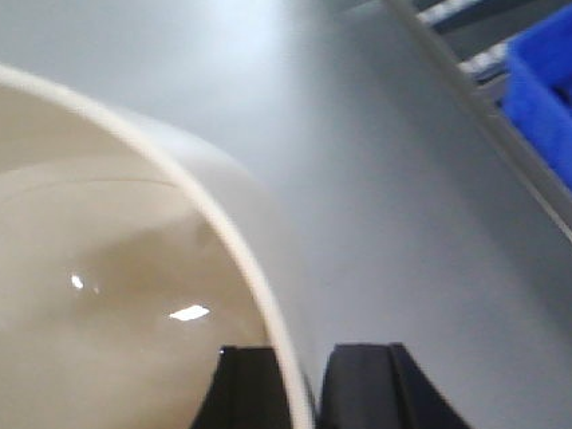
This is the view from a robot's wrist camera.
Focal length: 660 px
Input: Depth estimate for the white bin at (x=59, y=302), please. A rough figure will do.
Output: 19 centimetres
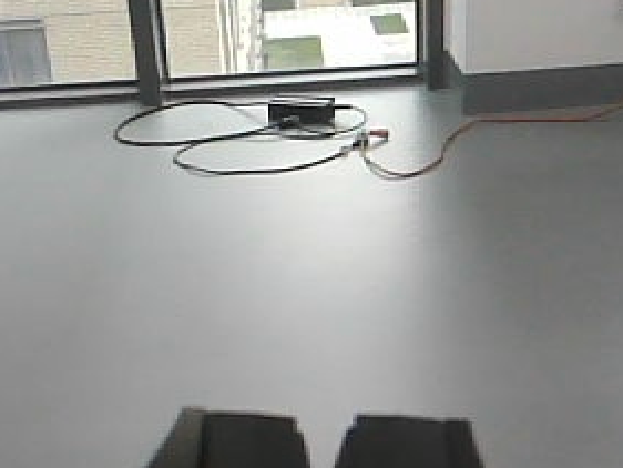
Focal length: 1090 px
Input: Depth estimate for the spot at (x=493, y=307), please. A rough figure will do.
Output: 197 centimetres
